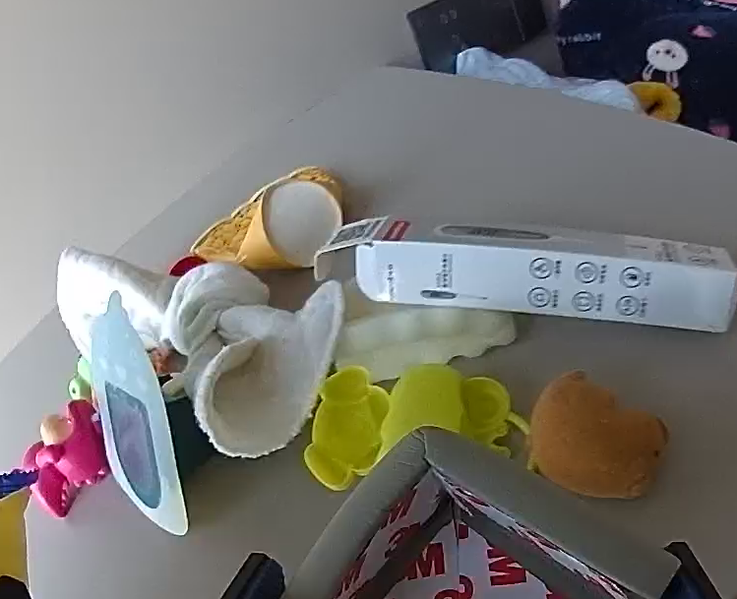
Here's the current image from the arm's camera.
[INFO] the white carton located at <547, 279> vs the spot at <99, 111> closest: the white carton located at <547, 279>
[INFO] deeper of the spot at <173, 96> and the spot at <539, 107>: the spot at <173, 96>
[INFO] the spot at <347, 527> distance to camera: 10.7 centimetres
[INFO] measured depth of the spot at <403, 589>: 11.3 centimetres
